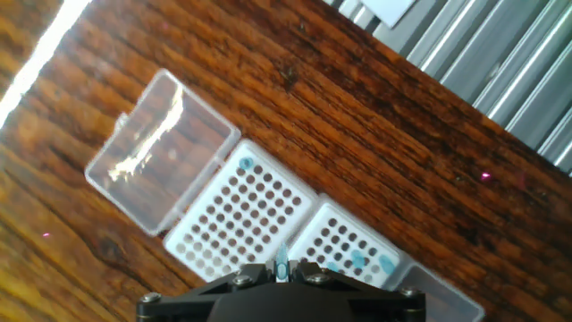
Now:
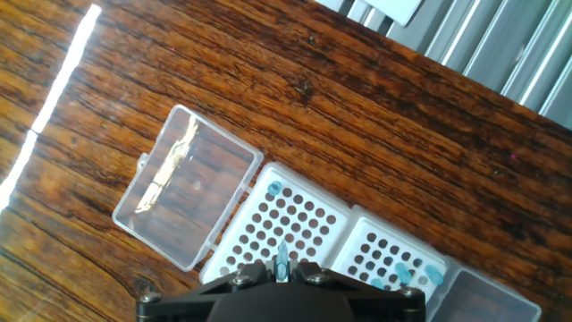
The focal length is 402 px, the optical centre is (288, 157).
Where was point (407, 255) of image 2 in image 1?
[364, 243]
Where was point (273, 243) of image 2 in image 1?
[239, 217]
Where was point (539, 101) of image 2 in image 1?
[506, 117]
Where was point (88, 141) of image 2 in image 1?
[70, 96]
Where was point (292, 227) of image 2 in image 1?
[259, 204]
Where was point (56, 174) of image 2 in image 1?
[34, 125]
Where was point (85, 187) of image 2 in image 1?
[61, 141]
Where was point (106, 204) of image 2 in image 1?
[80, 161]
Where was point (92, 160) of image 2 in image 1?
[72, 115]
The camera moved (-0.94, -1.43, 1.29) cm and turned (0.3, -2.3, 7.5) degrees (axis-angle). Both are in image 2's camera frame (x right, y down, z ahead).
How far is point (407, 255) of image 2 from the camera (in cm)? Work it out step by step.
Same point in image 1: (364, 243)
Lens distortion: small
With the camera's turn undone = (364, 243) rotated by (-0.3, 2.3, -7.5) degrees = (392, 234)
Shift in y = 234 − 255 = -21 px
Pixels from centre = 234 − 157 = 77 px
Depth = (focal length × move down − pixels from centre × move ahead) ÷ shift = (402 × (-1.43) − 77 × 1.29) ÷ (-21) = (-574.86 − 99.33) ÷ (-21) = -674.19 ÷ (-21) = 32.1 cm
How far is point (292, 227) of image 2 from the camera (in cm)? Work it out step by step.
Same point in image 1: (259, 204)
Lens distortion: small
With the camera's turn undone = (259, 204) rotated by (-0.3, 2.3, -7.5) degrees = (282, 208)
Shift in y = 208 − 227 = -19 px
Pixels from centre = 208 − 157 = 51 px
Depth = (focal length × move down − pixels from centre × move ahead) ÷ shift = (402 × (-1.43) − 51 × 1.29) ÷ (-19) = (-574.86 − 65.79) ÷ (-19) = -640.65 ÷ (-19) = 33.7 cm
